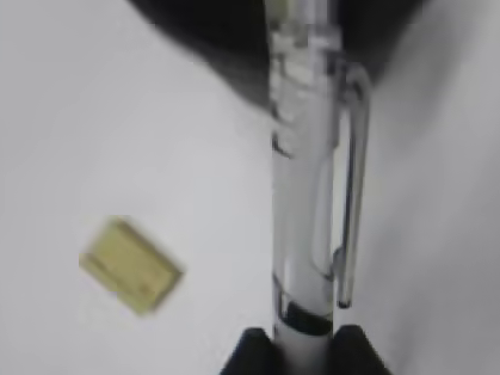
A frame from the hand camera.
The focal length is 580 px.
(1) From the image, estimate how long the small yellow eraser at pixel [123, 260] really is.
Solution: Approx. 1.3 inches
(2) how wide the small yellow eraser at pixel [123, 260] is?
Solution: Approx. 0.9 inches
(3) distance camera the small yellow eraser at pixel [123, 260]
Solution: Approx. 8.7 inches
